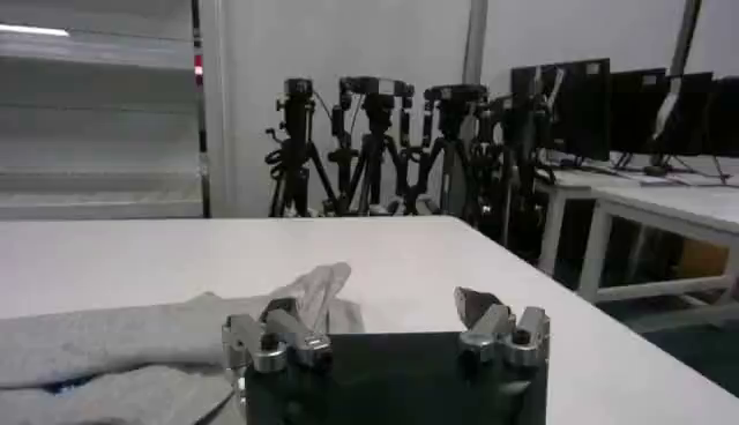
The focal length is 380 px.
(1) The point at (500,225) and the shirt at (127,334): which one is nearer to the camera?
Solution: shirt at (127,334)
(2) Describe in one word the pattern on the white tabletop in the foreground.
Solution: Plain
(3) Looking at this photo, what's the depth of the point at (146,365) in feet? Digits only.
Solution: 0.9
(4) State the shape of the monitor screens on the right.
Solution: Flat rectangles
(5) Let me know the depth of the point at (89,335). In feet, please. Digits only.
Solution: 1.0
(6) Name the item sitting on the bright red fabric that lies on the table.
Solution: The fabric lying on the table is grey, not bright red.
